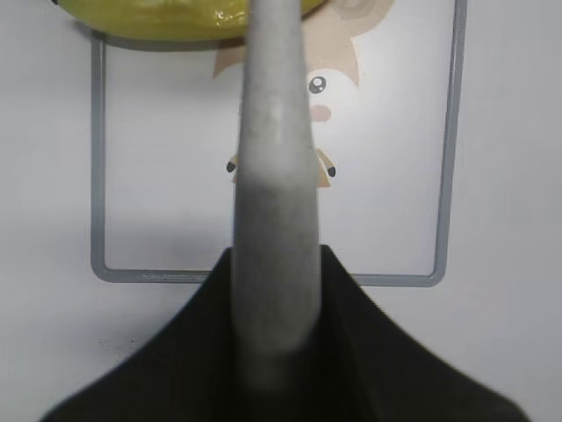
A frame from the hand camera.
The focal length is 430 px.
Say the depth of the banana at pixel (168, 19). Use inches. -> Approximately 8.9 inches.
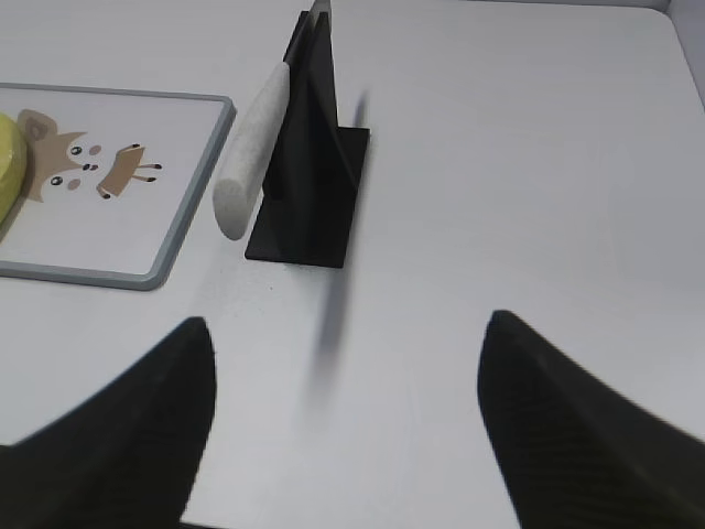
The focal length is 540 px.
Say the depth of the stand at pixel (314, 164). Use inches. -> Approximately 16.3 inches.
